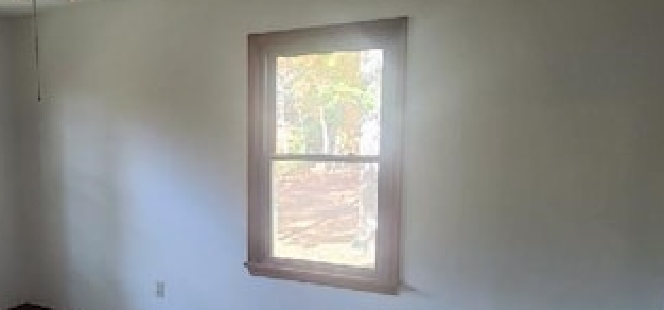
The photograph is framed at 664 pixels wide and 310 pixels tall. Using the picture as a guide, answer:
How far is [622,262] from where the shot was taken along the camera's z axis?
2791 mm

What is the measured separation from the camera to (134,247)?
148 inches

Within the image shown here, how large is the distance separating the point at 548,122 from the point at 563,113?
0.07 m

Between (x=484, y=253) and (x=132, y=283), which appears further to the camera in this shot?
(x=132, y=283)

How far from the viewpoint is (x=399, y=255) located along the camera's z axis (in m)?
3.12

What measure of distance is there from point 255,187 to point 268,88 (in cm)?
60

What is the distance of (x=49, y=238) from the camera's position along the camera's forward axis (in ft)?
13.3

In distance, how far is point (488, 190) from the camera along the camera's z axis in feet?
9.72

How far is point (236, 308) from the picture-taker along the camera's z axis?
3510 mm

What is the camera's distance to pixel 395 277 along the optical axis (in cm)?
312

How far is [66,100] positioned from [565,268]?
10.8ft

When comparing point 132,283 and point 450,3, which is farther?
point 132,283

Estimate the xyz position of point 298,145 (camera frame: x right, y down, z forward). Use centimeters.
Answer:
(-22, -5, 335)

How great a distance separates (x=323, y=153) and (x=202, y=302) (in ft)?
4.25

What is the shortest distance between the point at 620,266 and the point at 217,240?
82.6 inches

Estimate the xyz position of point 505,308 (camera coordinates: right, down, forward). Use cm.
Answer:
(81, 76, 297)

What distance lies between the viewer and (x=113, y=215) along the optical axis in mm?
3812

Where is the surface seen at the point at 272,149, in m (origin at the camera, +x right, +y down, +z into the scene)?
(-0.37, -0.03, 3.39)

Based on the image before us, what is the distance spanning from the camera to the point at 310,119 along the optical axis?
10.9 ft

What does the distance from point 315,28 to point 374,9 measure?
33cm

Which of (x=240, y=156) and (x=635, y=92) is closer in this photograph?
(x=635, y=92)
